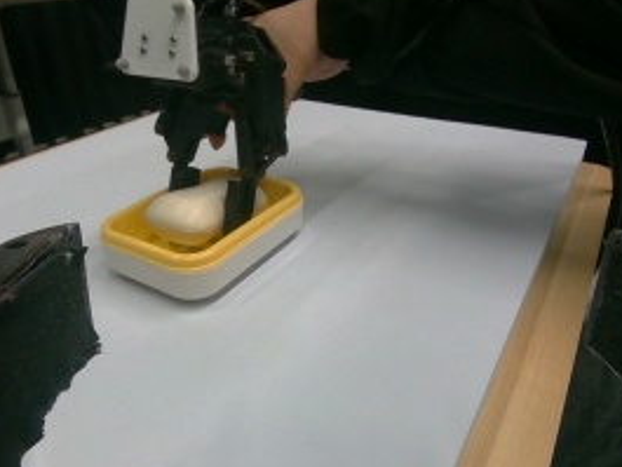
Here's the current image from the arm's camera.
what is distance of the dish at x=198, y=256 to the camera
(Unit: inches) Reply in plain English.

Around 11.6 inches.

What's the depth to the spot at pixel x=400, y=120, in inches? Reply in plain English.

About 25.4 inches.

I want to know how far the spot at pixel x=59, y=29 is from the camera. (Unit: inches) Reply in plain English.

Estimated at 72.5 inches.

